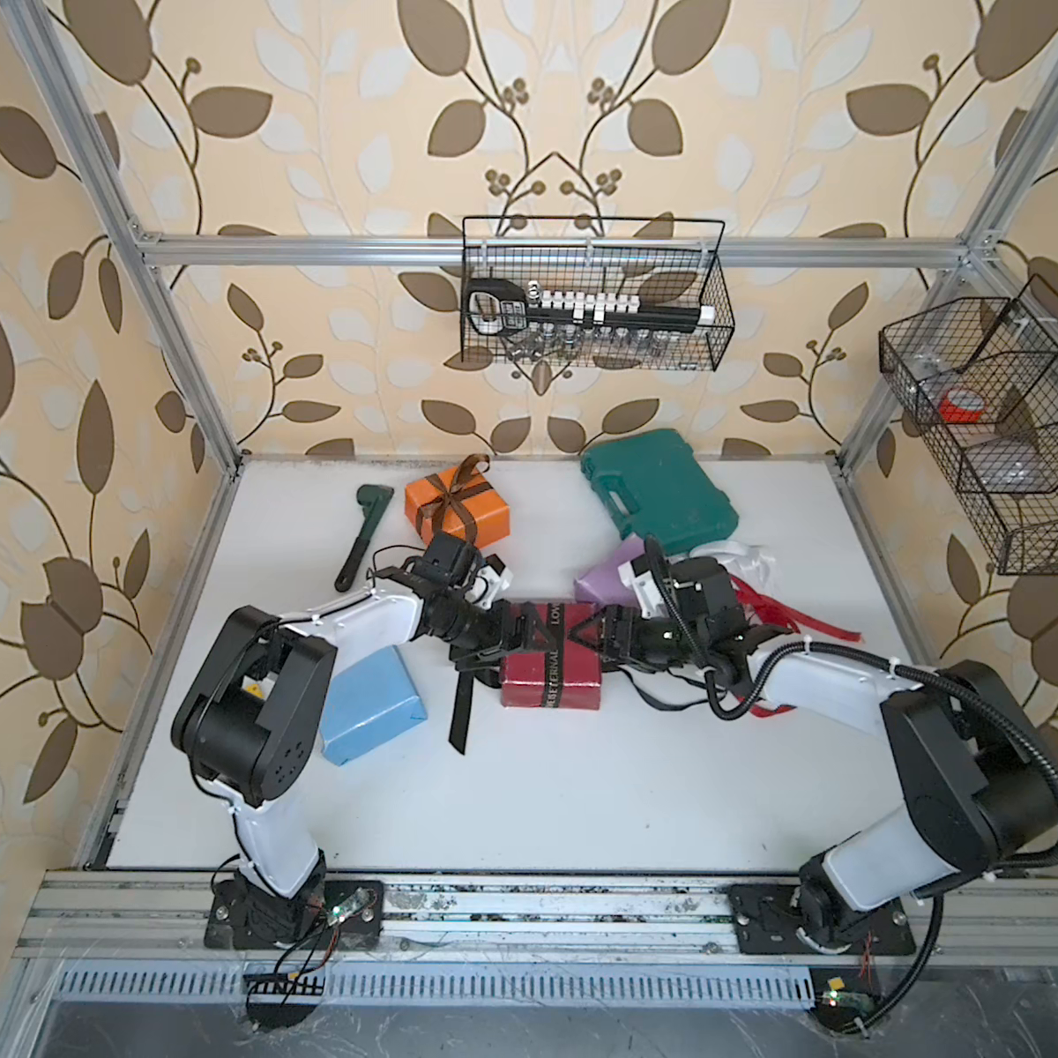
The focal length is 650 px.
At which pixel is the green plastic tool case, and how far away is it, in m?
(655, 488), 1.123 m
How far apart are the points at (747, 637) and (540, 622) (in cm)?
25.8
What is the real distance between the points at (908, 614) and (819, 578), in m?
0.164
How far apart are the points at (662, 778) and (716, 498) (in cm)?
48.1
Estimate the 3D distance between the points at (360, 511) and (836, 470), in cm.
89.5
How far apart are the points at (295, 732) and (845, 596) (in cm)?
88.6
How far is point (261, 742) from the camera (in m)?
0.486
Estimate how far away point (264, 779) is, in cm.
47.7
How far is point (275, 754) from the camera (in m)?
0.479
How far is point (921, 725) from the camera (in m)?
0.466
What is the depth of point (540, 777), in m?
0.859
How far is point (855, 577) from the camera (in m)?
1.060
